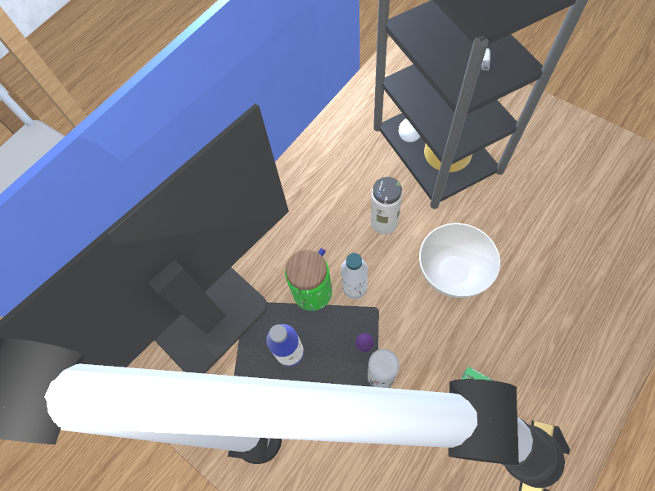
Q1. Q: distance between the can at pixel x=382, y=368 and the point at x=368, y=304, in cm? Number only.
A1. 20.8

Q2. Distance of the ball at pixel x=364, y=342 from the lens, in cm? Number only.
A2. 95.5

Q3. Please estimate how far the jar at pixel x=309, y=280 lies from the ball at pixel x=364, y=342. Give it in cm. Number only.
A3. 17.3

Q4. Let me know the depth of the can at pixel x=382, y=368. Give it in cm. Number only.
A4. 83.7

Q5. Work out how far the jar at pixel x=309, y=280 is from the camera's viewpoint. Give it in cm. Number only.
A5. 90.6

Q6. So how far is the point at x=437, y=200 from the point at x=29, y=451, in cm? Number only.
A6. 166.4

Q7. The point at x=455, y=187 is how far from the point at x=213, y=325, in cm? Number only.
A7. 62.0

